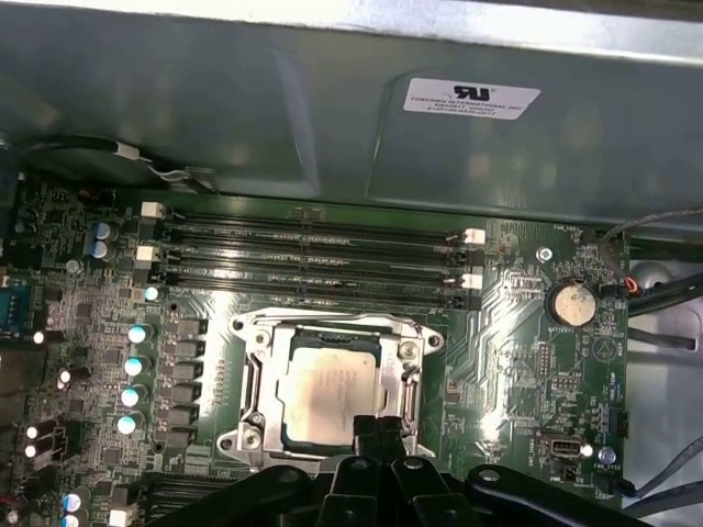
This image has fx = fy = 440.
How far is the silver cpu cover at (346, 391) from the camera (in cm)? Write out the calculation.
Real size ≈ 8.2 cm
Edges: (243, 386), (419, 396)
Size in the image = √((419 − 243)² + (396 − 386)²) = 176 px
Distance from the camera = focal length × real size / size in the image = 440 × 8.2 / 176 = 20.5 cm
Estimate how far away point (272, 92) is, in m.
0.114
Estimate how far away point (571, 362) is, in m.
0.211
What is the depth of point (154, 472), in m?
0.201
